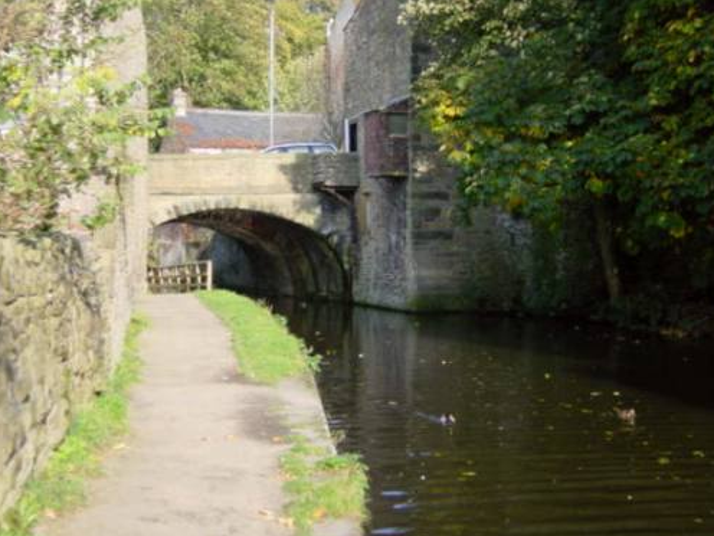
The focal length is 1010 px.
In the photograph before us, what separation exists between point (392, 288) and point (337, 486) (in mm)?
18457

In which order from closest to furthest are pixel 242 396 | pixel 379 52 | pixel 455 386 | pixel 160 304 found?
pixel 242 396, pixel 455 386, pixel 160 304, pixel 379 52

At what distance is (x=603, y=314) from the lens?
1964 cm

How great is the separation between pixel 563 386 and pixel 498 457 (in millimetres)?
3816

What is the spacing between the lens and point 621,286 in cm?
2005

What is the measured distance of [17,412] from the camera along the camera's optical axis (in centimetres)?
524

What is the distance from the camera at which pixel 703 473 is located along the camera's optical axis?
8062 millimetres

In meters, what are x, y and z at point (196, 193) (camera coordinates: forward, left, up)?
(24.75, 3.95, 1.83)

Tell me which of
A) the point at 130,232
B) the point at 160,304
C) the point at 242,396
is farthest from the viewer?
the point at 160,304

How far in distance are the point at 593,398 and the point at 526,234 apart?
38.3ft

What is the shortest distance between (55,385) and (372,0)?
20.2m

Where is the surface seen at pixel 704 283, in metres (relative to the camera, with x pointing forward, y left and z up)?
(17.50, -5.98, -0.26)

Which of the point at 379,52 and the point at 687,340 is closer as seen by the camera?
the point at 687,340

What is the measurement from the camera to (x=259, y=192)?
81.8ft

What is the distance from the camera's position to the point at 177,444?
7.09 metres

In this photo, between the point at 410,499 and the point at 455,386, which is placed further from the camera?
the point at 455,386

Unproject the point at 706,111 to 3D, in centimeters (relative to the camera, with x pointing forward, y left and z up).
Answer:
(1401, -480, 215)

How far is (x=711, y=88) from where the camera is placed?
46.1ft

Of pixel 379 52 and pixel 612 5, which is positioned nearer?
pixel 612 5

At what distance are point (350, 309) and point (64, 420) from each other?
63.6ft

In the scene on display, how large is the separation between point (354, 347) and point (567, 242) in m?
6.35

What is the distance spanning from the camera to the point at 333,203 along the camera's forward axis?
25755 millimetres

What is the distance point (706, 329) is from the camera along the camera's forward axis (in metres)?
17.1
